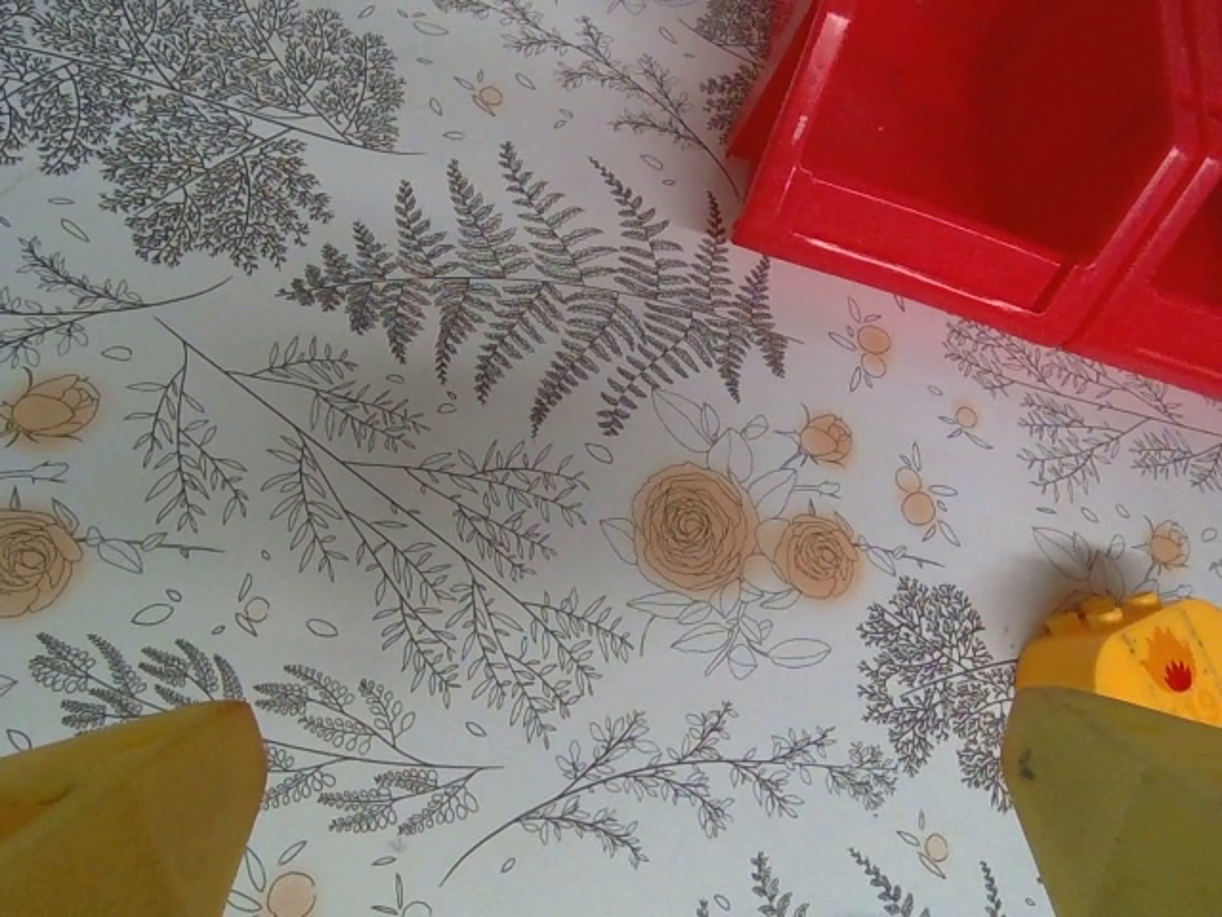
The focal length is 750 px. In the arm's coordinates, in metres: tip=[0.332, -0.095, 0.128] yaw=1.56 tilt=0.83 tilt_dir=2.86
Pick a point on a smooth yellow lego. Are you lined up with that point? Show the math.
Smooth yellow lego: pixel (1138, 650)
Spot straight below the gripper: (510, 729)
Gap right in the image ≈ 0.178 m
Gap up in the image ≈ 0.020 m
Image right, in the arm's axes = (cos(yaw), sin(yaw)) = (cos(1.56), sin(1.56)) = (0.011, 1.000)
Image up, in the arm's axes = (-sin(yaw), cos(yaw)) = (-1.000, 0.011)
Move = gap right × image right + gap up × image up = 0.178 × (0.011, 1.000) + 0.020 × (-1.000, 0.011) = (-0.018, 0.178) m
Target = tip + move = (0.332, -0.095) + (-0.018, 0.178) = (0.314, 0.083) m
Distance to move = √((-0.018)² + 0.178²) = 0.179 m
Lined up (within 0.02 m)? 0.179 ≥ 0.02, so no
